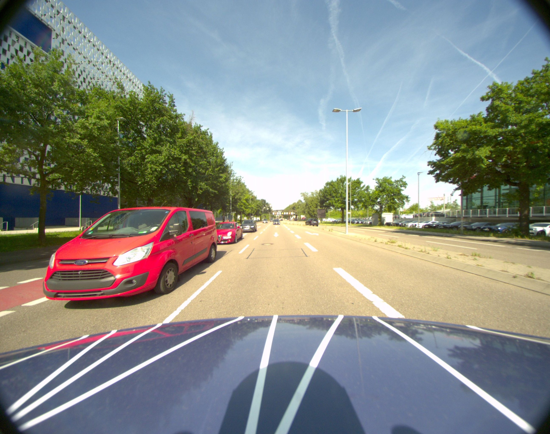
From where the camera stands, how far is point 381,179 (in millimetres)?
34091

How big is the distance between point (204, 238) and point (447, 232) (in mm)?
24333

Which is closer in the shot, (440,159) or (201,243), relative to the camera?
(201,243)

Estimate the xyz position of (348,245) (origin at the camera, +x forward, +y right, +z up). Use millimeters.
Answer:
(11232, 4224, -1505)

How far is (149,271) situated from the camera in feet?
12.0

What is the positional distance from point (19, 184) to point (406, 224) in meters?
51.0

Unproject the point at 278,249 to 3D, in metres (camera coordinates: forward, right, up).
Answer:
(10.41, 0.13, -1.65)

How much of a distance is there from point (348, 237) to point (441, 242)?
20.3 ft

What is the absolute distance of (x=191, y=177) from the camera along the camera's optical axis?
21.4m

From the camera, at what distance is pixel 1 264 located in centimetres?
774

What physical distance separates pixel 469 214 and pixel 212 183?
1799 inches

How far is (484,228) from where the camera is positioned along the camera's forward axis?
19686mm

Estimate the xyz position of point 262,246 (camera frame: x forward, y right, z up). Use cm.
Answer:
(1192, -84, -167)

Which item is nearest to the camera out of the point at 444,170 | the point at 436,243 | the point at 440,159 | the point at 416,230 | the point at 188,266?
the point at 188,266

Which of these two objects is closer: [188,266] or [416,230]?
[188,266]

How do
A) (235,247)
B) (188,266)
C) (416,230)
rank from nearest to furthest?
(188,266) → (235,247) → (416,230)

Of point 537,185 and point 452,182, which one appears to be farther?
point 452,182

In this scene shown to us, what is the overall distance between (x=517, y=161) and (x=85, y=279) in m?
20.9

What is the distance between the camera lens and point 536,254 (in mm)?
9037

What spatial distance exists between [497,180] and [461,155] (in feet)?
20.3

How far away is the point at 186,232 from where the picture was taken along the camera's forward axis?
5.15 m

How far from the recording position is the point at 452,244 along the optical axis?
41.0 ft

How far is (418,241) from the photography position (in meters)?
13.4
